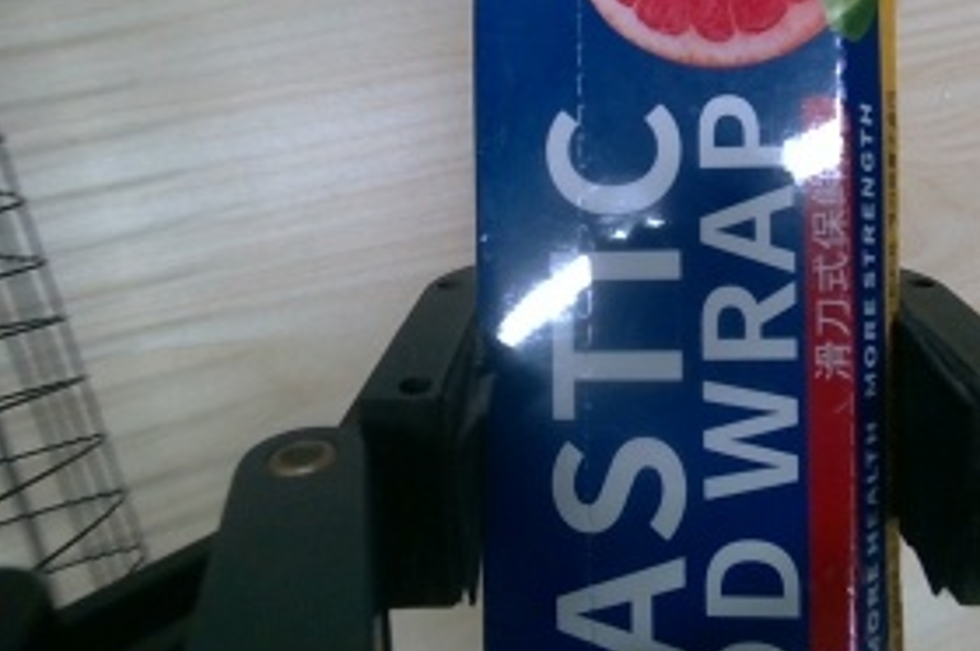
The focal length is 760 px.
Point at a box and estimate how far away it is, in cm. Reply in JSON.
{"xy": [687, 61], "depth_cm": 8.3}
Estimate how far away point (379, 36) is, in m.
0.211
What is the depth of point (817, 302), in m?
0.083
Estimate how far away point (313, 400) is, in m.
0.211
